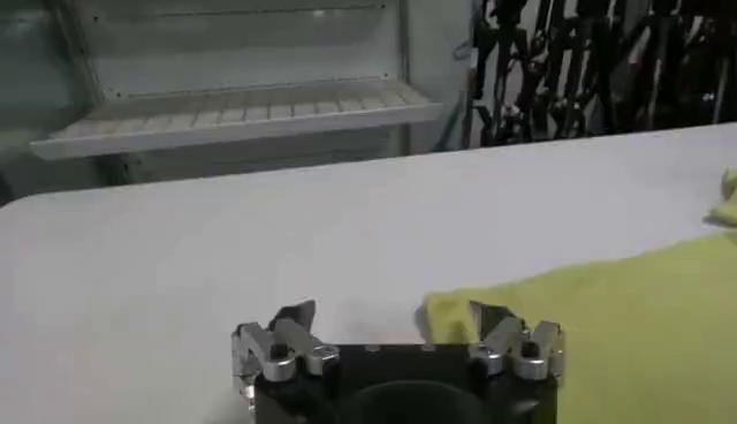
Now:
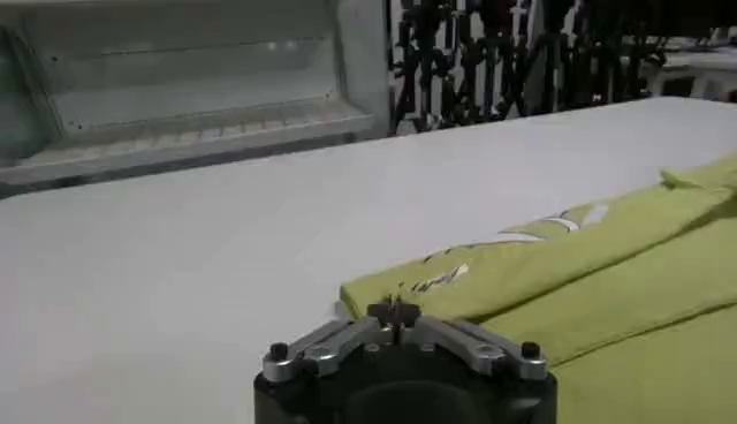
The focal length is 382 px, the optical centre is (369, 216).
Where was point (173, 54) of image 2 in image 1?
[220, 19]
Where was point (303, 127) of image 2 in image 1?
[361, 113]
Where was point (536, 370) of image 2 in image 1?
on the gripper
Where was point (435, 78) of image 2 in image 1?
[514, 63]
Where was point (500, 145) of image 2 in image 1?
[645, 176]
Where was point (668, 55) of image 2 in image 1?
out of view
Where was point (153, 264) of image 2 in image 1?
[186, 358]
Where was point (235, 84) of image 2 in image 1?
[285, 57]
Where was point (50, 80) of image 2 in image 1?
[90, 42]
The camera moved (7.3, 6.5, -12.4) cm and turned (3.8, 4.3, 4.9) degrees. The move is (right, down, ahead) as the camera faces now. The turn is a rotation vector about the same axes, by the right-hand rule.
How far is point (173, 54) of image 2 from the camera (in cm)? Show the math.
Same point in image 1: (220, 19)
Lens distortion: small
With the camera's turn undone = (220, 19) rotated by (-3.8, -4.3, -4.9) degrees = (176, 59)
Disparity in y = 59 − 54 = 5 px, too small to triangulate
Estimated depth ≈ 117.1 cm
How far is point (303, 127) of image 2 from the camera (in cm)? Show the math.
Same point in image 1: (361, 113)
Lens distortion: small
With the camera's turn undone = (361, 113) rotated by (-3.8, -4.3, -4.9) degrees = (325, 142)
Disparity in x = 325 − 303 = 22 px
Pixels from centre = 325 − 369 = -44 px
Depth = (focal length × move right − pixels from centre × move ahead) / disparity = (382 × 7.3 − (-44) × (-12.4)) / 22 = (2788.6 − 545.6) / 22 = 2243 / 22 = 102.0 cm
